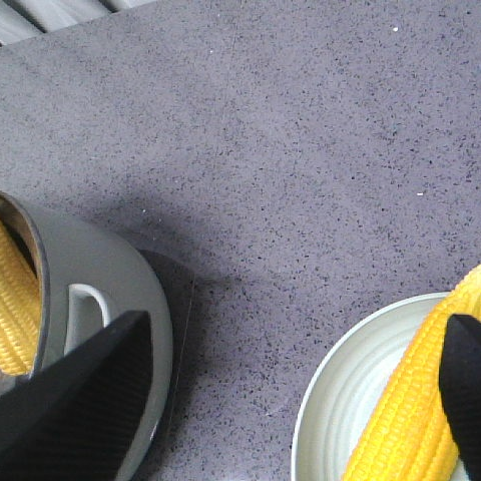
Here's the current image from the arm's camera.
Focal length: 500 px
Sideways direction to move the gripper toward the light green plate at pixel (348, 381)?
Right.
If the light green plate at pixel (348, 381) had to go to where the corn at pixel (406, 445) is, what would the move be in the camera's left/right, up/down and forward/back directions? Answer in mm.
Right 24 millimeters, down 14 millimeters, back 61 millimeters.
